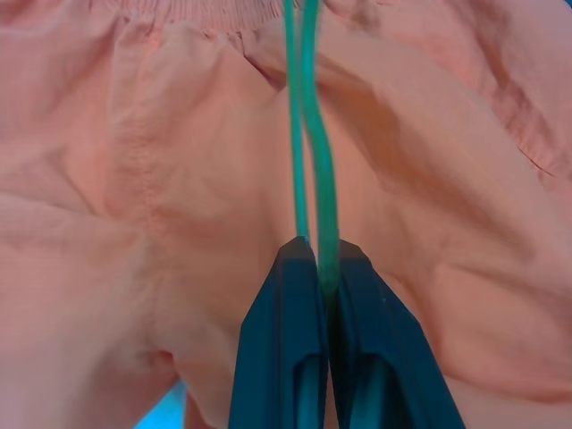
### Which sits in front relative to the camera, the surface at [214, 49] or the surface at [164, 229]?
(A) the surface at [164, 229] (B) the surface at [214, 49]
(A)

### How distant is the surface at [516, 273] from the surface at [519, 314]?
1.4 cm

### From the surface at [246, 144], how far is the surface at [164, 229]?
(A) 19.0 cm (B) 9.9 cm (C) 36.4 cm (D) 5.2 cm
(D)

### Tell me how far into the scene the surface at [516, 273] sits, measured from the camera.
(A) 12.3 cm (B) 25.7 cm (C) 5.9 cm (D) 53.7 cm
(A)

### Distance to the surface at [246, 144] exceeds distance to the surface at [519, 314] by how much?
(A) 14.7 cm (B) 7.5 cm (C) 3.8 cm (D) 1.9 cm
(C)

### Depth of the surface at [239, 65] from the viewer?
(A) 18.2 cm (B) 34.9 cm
(A)

